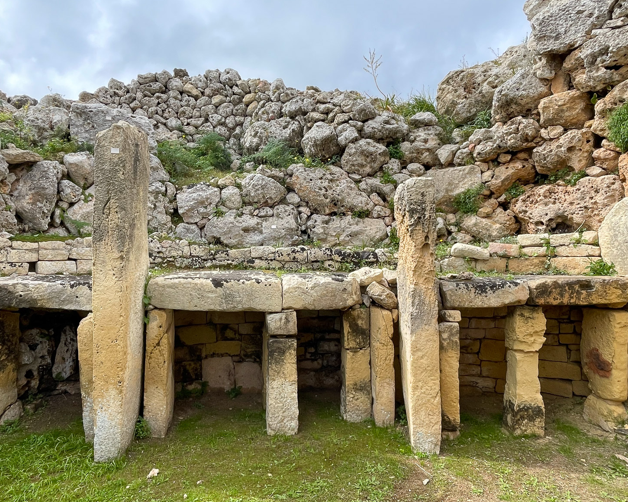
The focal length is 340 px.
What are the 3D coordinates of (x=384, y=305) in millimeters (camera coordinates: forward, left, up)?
(4480, -929, -716)

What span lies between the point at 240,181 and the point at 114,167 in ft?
16.7

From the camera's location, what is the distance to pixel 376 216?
8.69 m

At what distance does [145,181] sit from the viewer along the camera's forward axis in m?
4.21

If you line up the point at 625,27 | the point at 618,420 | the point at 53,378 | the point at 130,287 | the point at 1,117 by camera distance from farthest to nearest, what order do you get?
the point at 1,117 > the point at 625,27 > the point at 53,378 > the point at 618,420 > the point at 130,287

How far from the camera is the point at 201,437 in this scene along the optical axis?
4326mm

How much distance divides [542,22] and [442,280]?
697 cm

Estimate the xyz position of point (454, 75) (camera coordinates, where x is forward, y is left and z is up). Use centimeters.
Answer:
(1003, -414, 518)

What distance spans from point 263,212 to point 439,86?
6.74 meters

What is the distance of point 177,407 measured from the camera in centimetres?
510

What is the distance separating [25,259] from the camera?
21.3 ft

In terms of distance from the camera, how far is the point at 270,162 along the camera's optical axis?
30.3 ft

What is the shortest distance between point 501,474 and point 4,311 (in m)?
6.47

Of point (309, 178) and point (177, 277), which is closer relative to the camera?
point (177, 277)

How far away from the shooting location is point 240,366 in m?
5.82

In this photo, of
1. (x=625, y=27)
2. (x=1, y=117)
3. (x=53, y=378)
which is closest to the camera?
(x=53, y=378)

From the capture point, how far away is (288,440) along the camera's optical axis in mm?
4213

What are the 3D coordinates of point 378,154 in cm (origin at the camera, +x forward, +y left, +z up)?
(906, -173, 257)

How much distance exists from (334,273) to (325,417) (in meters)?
2.05

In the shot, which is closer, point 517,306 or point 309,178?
point 517,306

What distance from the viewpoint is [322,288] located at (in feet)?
13.8

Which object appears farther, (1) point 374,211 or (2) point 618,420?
(1) point 374,211

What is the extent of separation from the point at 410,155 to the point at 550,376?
19.9 feet
